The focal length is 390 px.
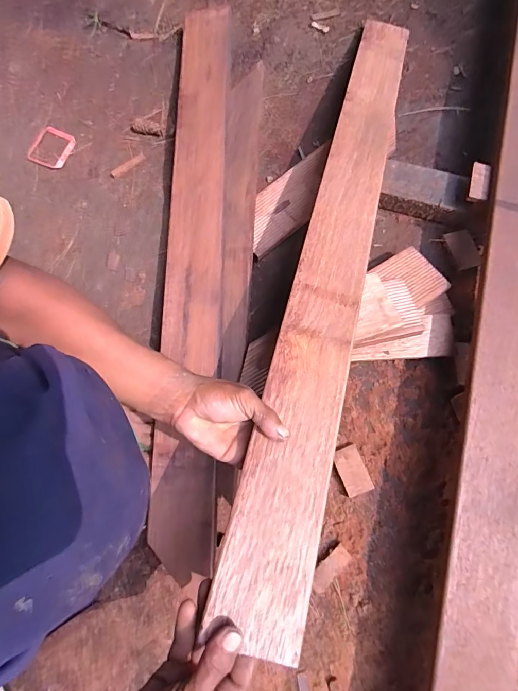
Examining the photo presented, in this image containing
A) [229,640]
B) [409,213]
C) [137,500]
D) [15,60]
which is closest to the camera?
[137,500]

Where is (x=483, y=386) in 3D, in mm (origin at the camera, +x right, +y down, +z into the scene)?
(287, 52, 500)

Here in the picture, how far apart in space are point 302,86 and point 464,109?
0.30 m

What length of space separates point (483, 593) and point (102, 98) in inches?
38.34

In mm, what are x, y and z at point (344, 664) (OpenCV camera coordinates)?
(107, 399, 489)

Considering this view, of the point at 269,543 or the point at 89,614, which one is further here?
the point at 89,614

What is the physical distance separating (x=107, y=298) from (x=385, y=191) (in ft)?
1.57

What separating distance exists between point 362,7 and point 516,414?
81.6cm

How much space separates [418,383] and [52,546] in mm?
541

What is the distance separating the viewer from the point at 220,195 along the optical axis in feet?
2.00

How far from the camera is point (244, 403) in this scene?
39.4cm

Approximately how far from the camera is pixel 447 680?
420 mm

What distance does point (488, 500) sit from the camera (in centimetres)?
46.3

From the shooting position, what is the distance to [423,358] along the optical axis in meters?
0.57

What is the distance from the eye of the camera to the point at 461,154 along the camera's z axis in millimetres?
696

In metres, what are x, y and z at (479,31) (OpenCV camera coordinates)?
(0.426, -0.607, 0.757)

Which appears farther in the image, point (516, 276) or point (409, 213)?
point (409, 213)

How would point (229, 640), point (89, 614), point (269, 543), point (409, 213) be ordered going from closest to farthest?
point (229, 640) → point (269, 543) → point (89, 614) → point (409, 213)

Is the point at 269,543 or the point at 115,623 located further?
the point at 115,623

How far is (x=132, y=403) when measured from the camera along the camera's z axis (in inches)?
15.82

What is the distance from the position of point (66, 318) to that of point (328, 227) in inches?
13.60

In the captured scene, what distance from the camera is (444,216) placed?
651 millimetres

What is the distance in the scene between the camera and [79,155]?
70.7cm
